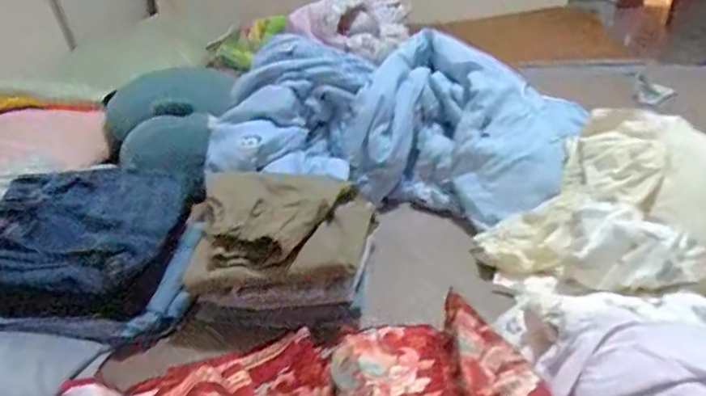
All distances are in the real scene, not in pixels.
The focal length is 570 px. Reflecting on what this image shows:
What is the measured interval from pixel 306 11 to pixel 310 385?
86.3 cm

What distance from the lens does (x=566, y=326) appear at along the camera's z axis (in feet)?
1.84

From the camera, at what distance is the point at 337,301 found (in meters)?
0.74

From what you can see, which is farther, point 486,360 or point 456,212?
point 456,212

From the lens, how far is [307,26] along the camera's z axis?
47.99 inches

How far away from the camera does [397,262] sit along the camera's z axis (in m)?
0.87

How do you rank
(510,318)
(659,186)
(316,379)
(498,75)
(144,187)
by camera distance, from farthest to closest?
(498,75), (144,187), (659,186), (510,318), (316,379)

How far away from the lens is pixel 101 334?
0.74 m

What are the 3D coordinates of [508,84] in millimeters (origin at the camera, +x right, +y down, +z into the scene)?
(283, -206, 1026)

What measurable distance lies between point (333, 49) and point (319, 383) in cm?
72.6

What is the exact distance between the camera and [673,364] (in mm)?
487

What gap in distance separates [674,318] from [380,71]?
2.296 ft

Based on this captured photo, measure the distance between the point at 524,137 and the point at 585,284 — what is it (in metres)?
0.36

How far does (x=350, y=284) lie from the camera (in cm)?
74.7

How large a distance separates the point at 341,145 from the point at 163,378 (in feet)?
1.85

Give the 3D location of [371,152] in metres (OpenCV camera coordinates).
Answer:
(0.032, -0.082, 1.008)

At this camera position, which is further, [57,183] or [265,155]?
[265,155]

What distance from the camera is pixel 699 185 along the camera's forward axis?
0.78 meters

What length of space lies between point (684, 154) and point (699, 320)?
1.127ft

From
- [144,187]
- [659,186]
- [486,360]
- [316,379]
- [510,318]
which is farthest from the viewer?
[144,187]

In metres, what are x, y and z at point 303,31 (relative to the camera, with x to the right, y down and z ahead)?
(-0.107, -0.357, 1.214)

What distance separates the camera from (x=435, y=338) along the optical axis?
2.176 ft

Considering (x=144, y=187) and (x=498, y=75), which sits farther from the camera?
(x=498, y=75)
